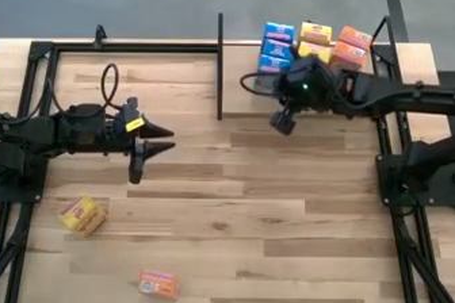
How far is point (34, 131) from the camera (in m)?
0.803
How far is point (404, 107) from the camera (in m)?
0.751
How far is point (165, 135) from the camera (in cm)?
92.3
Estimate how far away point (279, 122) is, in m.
0.902
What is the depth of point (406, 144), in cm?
93.7
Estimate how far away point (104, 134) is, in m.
0.851
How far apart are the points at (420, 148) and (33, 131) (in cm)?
77.9
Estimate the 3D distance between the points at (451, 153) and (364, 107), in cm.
20.7
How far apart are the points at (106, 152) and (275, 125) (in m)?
0.352
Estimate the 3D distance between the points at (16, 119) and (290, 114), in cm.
54.3
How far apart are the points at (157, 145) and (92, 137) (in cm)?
14.2
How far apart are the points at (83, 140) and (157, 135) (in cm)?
17.5
